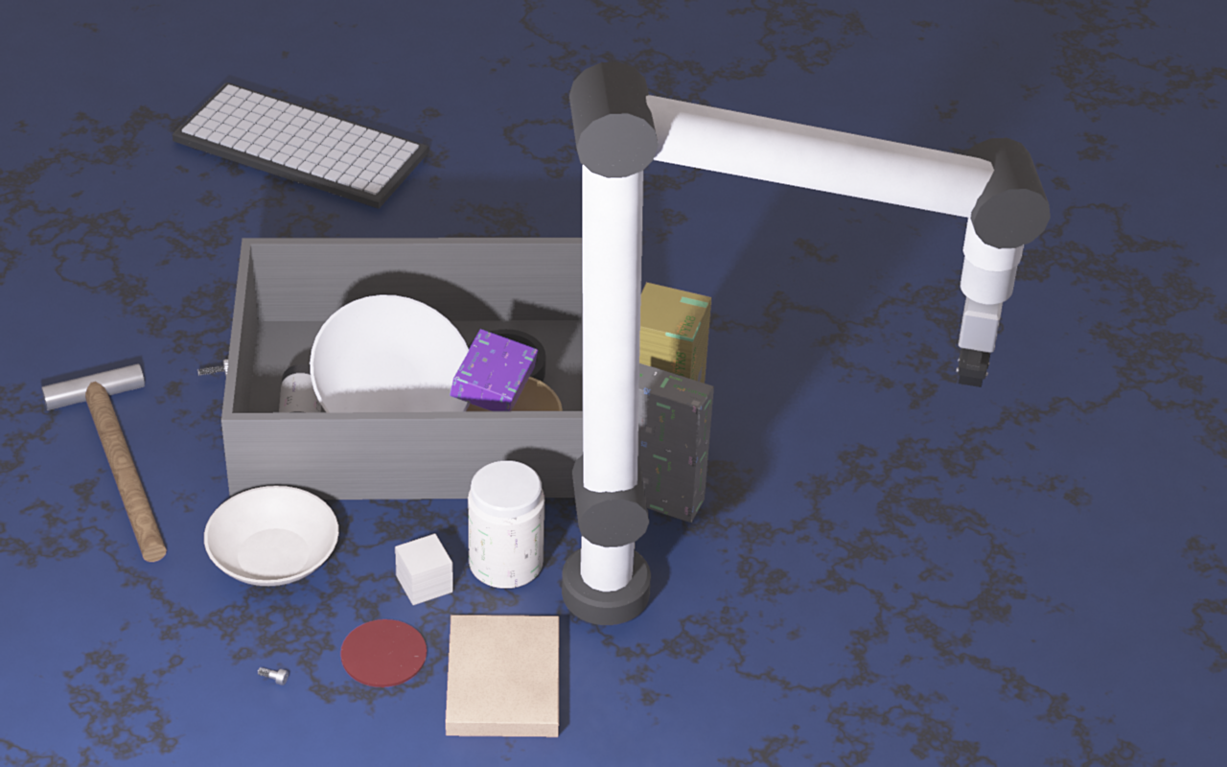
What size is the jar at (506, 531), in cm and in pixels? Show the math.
Physical size ≈ 13.4 cm
Edge pixels: (506, 461), (506, 587)
Apparent size = 587 − 461 = 126 px
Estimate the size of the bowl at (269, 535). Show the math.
Physical size ≈ 13.8 cm
Edge pixels: (204, 535), (336, 535)
Apparent size = 336 − 204 = 132 px
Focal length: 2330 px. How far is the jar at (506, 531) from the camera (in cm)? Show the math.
Depth = focal length × physical size / apparent size = 2330 × 13.4 / 126 = 247.8 cm
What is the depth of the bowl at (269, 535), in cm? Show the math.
Depth = focal length × physical size / apparent size = 2330 × 13.8 / 132 = 243.6 cm
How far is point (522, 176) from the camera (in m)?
2.96
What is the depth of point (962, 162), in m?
2.09
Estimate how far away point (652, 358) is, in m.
2.48
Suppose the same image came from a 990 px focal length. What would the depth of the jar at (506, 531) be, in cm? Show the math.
Depth = focal length × physical size / apparent size = 990 × 13.4 / 126 = 105.3 cm
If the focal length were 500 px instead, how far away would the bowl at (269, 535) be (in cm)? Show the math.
Depth = focal length × physical size / apparent size = 500 × 13.8 / 132 = 52.3 cm
